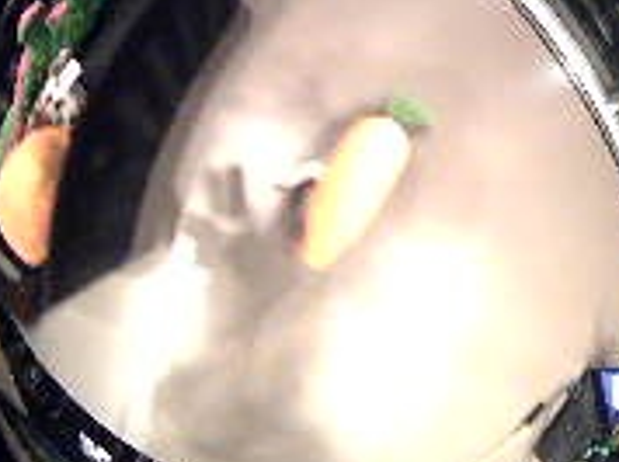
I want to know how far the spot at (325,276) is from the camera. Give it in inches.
10.8 in
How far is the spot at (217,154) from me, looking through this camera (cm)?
26.4 cm
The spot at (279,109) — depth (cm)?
26.9 cm
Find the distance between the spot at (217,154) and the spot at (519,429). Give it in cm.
64.7 cm
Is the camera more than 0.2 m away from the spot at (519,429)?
Yep
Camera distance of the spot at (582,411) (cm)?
31.5 cm
